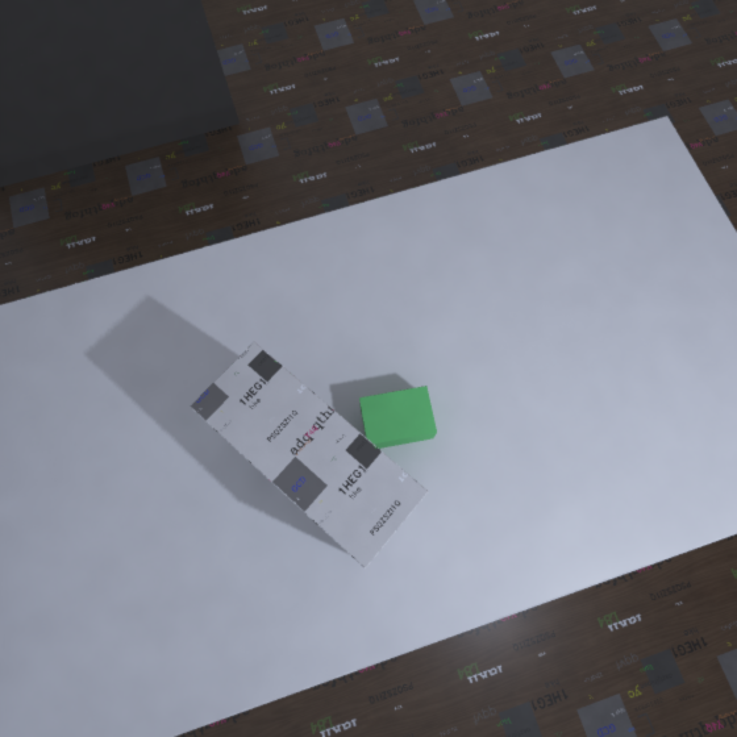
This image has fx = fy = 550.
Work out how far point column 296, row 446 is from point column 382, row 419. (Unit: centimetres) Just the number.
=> 13
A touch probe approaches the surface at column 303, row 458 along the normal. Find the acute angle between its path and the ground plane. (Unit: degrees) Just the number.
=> 90
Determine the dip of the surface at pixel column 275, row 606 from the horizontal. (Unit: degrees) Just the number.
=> 0
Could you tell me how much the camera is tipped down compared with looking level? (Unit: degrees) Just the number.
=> 73
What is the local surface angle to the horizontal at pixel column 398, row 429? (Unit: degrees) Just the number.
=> 0
